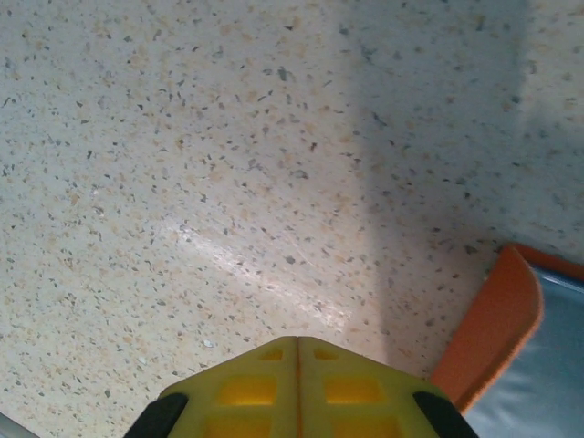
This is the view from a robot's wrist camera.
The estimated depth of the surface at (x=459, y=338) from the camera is 13.7cm.
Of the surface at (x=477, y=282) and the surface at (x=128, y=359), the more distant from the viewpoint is the surface at (x=128, y=359).
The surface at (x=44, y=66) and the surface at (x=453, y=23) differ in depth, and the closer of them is the surface at (x=453, y=23).
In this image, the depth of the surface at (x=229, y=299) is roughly 16.5cm.
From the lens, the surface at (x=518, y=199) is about 12.7cm away.
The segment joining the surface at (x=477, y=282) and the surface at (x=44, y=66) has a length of 20.5cm.
